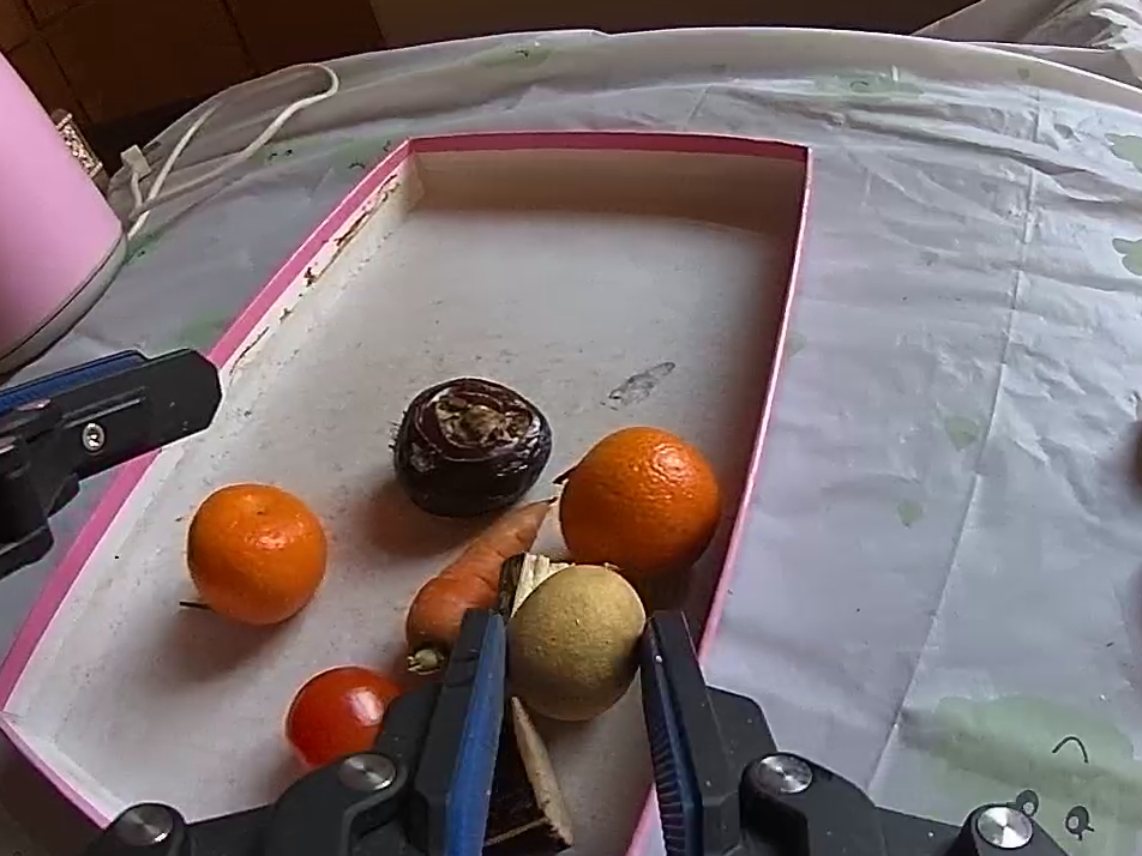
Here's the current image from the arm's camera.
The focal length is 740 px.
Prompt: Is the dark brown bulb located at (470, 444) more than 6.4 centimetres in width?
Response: no

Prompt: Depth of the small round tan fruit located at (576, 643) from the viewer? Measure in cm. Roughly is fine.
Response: 12 centimetres.

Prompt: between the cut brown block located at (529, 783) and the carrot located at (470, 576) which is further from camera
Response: I think the carrot.

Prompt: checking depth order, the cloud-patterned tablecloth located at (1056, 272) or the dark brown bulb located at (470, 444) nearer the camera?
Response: The dark brown bulb is in front.

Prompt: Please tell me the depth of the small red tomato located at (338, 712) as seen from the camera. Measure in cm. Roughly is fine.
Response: Approximately 15 centimetres.

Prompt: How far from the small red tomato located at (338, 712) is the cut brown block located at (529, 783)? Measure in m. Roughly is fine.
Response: 0.05 metres

